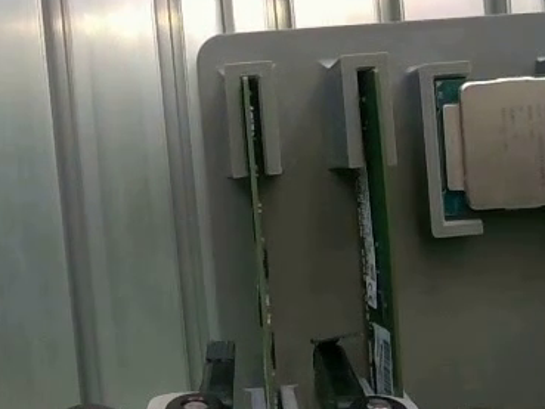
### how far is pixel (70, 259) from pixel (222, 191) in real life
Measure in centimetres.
6.0

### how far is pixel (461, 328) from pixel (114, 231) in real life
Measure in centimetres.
12.8

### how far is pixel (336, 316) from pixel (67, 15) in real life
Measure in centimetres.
14.3

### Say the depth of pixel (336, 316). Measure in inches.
8.1

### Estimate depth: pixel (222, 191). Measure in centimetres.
20.3

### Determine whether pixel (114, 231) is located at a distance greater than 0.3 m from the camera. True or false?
false

